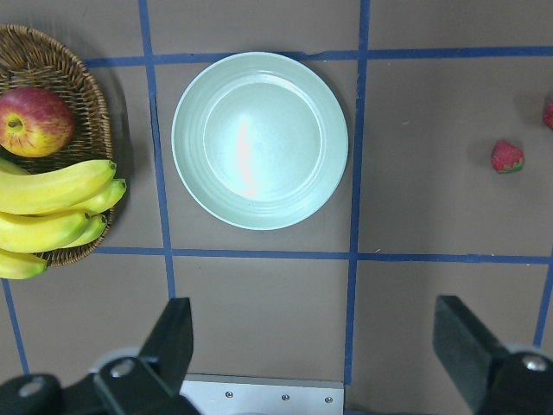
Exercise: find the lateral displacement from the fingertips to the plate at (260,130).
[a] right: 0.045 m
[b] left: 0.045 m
[b]
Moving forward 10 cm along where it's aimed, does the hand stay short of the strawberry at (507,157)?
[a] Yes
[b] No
[a]
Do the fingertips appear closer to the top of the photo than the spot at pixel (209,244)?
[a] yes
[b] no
[b]
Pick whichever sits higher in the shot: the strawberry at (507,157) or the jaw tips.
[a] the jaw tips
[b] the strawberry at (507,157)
[b]
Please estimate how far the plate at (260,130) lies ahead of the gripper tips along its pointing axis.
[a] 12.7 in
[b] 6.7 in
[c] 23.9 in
[a]
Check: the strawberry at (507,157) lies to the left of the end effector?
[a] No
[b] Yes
[a]
